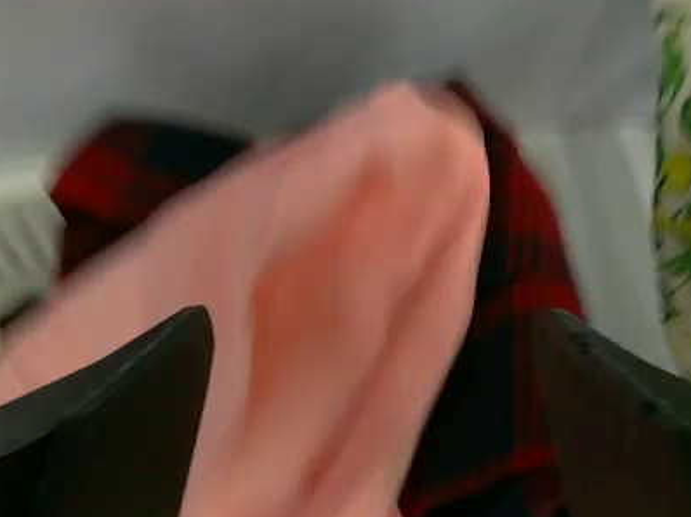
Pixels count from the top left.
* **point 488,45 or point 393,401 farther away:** point 488,45
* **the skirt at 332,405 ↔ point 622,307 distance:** 30cm
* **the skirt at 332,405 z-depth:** 20cm
